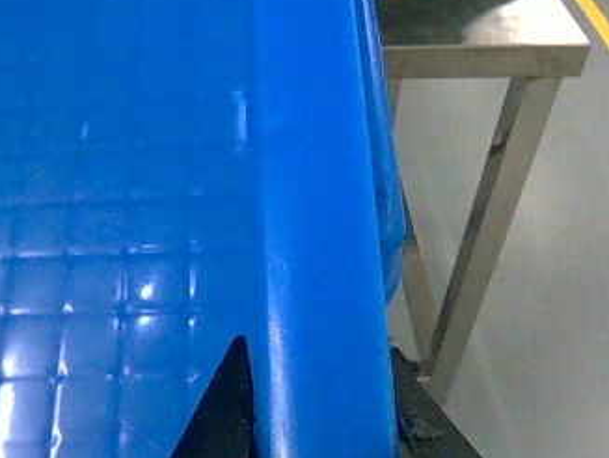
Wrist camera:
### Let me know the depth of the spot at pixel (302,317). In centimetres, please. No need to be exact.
9 cm.

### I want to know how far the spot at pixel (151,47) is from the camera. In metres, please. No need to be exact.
It's 0.29 m away.

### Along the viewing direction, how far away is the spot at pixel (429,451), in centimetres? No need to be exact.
Roughly 8 cm.

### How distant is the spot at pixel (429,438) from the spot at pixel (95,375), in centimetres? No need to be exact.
Estimated: 17 cm.

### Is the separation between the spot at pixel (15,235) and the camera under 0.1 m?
Nope

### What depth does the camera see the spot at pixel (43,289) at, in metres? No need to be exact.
Roughly 0.24 m.

